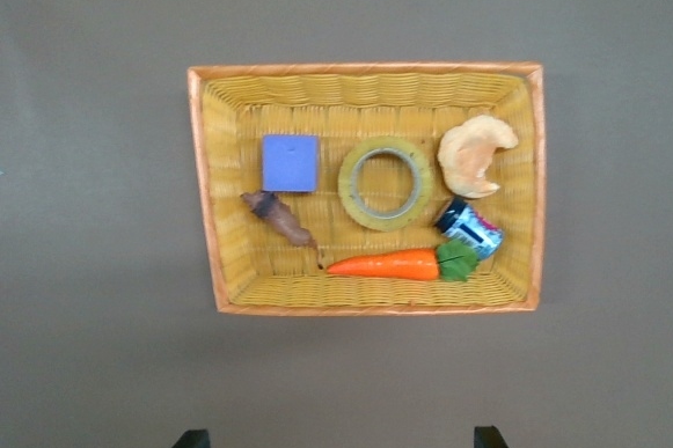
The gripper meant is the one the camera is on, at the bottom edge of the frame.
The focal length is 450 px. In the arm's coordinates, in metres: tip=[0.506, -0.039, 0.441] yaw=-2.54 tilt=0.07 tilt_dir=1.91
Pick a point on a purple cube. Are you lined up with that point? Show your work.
Purple cube: at (290, 154)
Where the gripper would land: (367, 257)
Gap right in the image ≈ -0.085 m
Gap up in the image ≈ 0.126 m
Image right, in the arm's axes = (cos(yaw), sin(yaw)) = (cos(-2.54), sin(-2.54)) = (-0.824, -0.566)
Image up, in the arm's axes = (-sin(yaw), cos(yaw)) = (0.566, -0.824)
Move = gap right × image right + gap up × image up = -0.085 × (-0.824, -0.566) + 0.126 × (0.566, -0.824) = (0.141, -0.056) m
Target = tip + move = (0.506, -0.039) + (0.141, -0.056) = (0.647, -0.095) m
Distance to move = √(0.141² + (-0.056)²) = 0.152 m
Lined up (within 0.02 m)? 0.152 ≥ 0.02, so no
